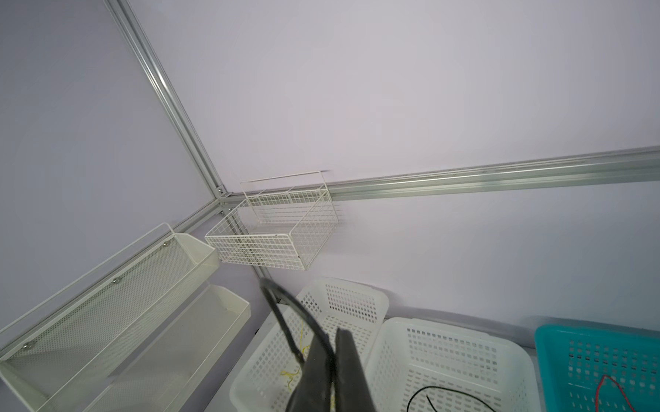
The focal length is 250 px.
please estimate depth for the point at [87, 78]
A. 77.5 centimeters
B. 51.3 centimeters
B
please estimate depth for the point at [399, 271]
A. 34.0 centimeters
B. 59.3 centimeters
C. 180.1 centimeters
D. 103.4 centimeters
B
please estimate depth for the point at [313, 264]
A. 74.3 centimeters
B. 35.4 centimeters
A
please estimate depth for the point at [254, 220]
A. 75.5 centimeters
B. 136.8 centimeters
A
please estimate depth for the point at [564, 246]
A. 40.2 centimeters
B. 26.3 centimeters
A
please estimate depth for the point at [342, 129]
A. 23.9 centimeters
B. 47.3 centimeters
B
